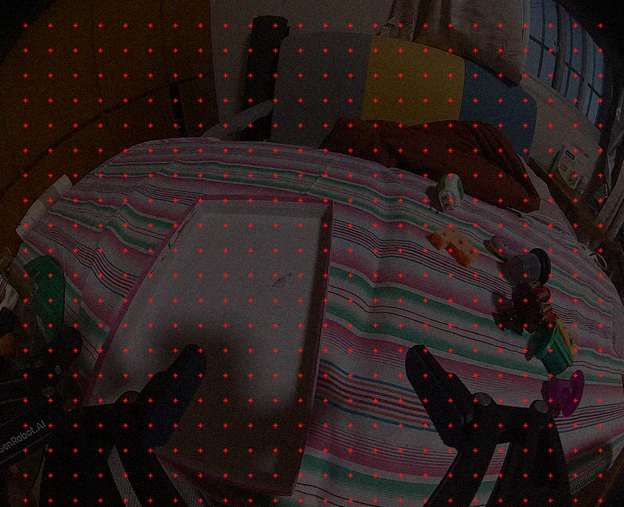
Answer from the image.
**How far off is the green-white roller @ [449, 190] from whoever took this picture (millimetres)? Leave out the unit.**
339

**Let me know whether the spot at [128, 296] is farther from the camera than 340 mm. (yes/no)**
no

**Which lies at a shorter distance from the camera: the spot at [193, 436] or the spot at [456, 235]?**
spot at [193, 436]

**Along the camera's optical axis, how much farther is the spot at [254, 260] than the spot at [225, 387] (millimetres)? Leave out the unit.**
97

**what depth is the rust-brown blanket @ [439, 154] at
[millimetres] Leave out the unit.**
431

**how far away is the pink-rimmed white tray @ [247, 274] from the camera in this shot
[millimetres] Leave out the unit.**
253

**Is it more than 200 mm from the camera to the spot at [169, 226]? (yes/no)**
yes

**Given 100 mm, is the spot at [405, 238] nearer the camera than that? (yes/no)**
no

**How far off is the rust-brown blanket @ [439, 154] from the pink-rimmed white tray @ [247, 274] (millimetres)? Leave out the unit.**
440

